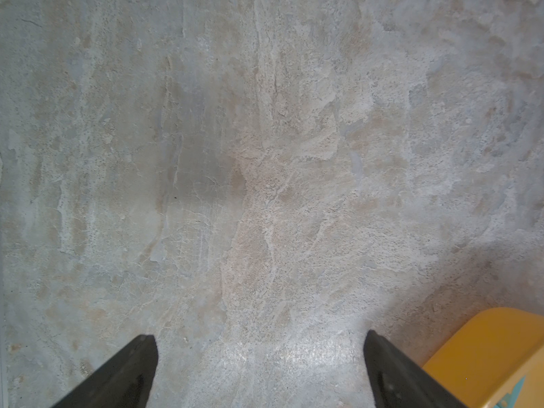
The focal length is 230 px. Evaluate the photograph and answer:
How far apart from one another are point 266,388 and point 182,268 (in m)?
0.127

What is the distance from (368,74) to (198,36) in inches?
6.19

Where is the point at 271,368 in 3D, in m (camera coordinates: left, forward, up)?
(0.000, 0.203, -0.139)

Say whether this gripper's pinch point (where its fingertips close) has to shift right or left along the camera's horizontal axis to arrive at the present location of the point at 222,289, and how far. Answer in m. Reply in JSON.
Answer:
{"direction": "left", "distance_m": 0.041}

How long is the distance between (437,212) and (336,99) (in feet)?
0.440

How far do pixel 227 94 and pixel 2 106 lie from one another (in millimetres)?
198

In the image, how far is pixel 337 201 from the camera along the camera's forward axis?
0.690 ft

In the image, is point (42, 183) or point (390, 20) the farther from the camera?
point (390, 20)

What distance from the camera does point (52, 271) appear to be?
19.3 cm

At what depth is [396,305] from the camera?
0.693ft

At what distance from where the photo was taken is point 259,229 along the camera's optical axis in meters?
0.205

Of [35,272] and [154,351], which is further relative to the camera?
[35,272]

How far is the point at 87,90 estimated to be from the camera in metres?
0.199

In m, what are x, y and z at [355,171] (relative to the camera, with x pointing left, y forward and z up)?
(-0.076, 0.212, 0.027)

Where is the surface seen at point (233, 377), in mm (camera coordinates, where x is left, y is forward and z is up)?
(35, 200, -146)

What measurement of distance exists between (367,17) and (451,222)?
192 mm

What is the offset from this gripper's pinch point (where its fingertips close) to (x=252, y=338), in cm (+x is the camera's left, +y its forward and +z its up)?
(1.4, 10.9, -6.0)

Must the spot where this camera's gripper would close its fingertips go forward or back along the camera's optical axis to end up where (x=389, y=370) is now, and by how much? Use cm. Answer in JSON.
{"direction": "back", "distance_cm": 1.8}

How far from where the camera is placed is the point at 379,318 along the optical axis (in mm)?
210

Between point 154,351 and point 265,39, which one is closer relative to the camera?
point 154,351

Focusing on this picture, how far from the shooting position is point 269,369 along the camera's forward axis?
20.2 cm

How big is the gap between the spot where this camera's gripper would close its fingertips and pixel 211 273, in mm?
120

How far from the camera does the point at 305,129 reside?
0.210 meters

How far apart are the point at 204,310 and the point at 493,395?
0.684 feet

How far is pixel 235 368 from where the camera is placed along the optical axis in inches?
7.89
